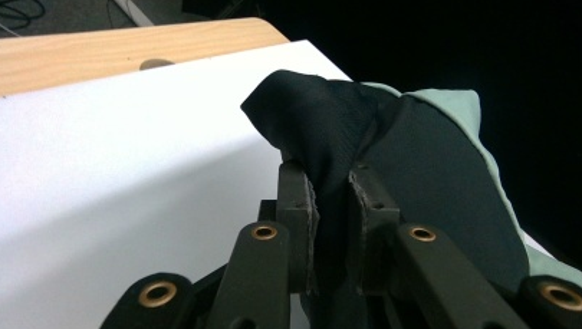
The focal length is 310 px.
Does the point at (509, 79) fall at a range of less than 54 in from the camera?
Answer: Yes
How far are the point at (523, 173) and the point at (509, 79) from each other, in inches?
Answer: 9.8
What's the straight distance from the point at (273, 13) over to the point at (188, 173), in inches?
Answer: 53.2
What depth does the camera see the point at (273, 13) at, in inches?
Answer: 56.2
